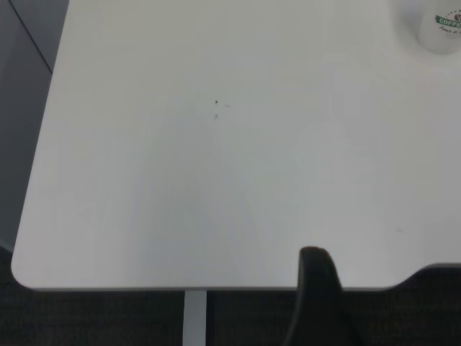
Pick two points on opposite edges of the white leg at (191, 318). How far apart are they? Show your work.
Actual span ≈ 6.2 cm
Endpoints: (183, 318), (205, 318)
Span in the image = 205 − 183 = 22 px
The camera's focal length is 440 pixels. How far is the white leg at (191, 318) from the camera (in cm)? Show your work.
Depth = focal length × actual span ÷ span in the image = 440 × 6.2 ÷ 22 = 124.0 cm
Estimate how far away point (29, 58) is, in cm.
102.4
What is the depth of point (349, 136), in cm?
53.4
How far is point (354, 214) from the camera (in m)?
0.49
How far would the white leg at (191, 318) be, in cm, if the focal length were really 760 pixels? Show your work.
Depth = focal length × actual span ÷ span in the image = 760 × 6.2 ÷ 22 = 214.2 cm
